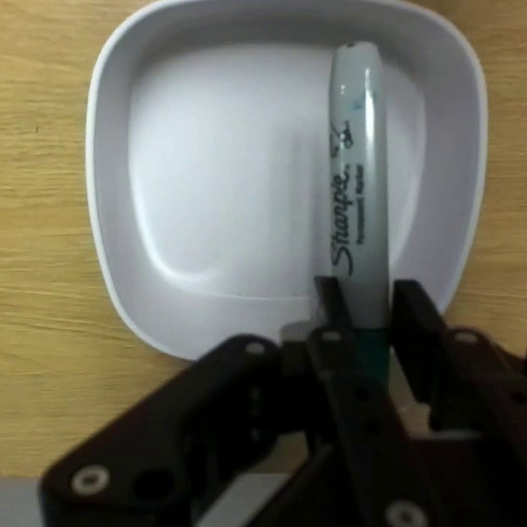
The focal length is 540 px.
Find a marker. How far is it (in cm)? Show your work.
Pixel: (358, 101)
Opposite edges: (330, 212), (387, 211)
Size in pixels = sqrt((387 - 330)^2 + (212 - 211)^2) = 57 px
Real size ≈ 1.7 cm
Distance = focal length * real size / size in pixels = 540 * 1.7 / 57 = 16.1 cm
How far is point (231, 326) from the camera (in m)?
0.329
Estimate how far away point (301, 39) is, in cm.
27.7
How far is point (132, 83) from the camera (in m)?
0.272
